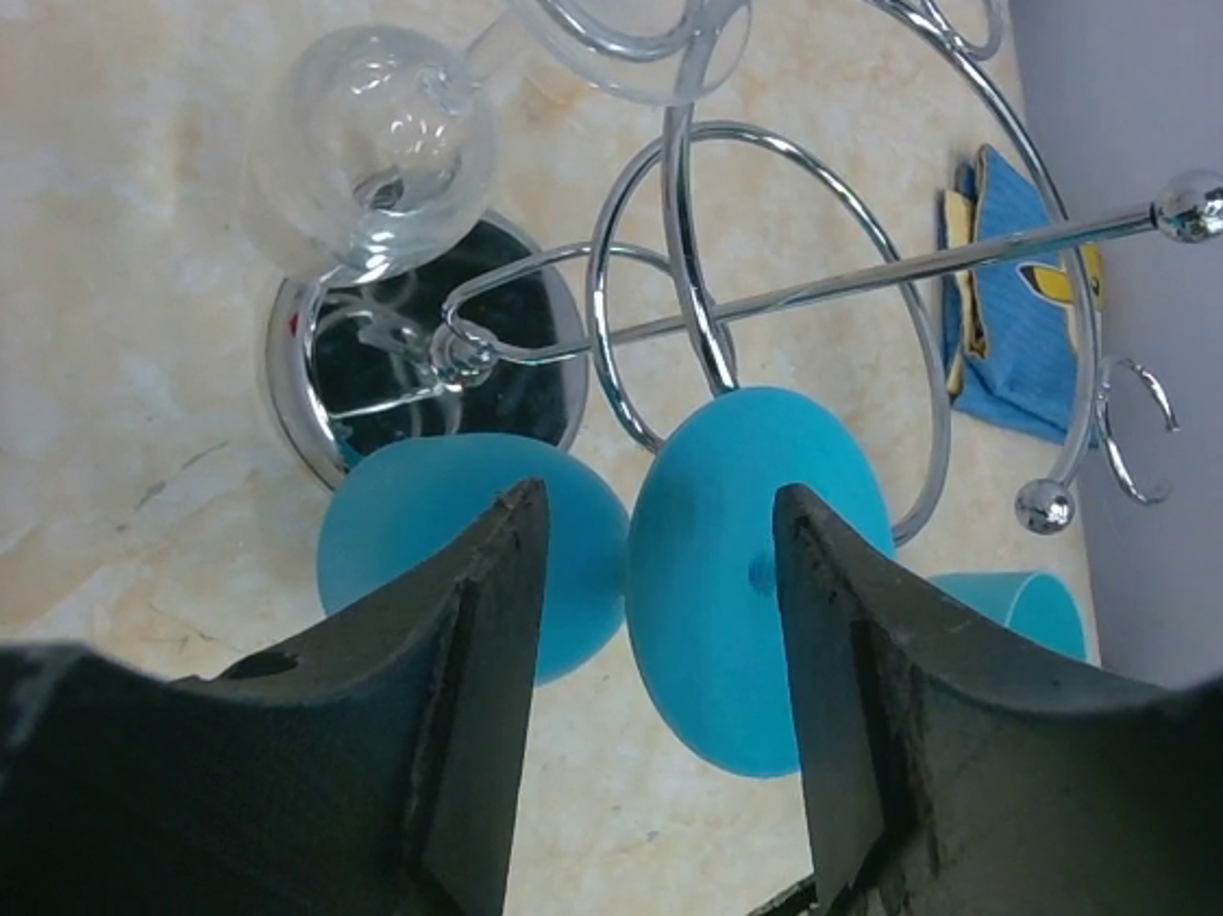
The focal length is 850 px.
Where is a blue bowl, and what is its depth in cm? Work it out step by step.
Position in the image: (701, 568)
Endpoints: (675, 731), (816, 406)
Apparent span = sqrt((816 - 675)**2 + (731 - 406)**2) = 354 px
Real span ~ 6.7 cm
Depth = focal length * real span / apparent span = 850 * 6.7 / 354 = 16.1 cm
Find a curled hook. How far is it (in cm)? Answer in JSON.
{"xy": [1160, 490], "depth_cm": 75.8}
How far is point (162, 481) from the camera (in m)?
0.310
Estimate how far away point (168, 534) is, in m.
0.309
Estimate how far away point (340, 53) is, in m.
0.228
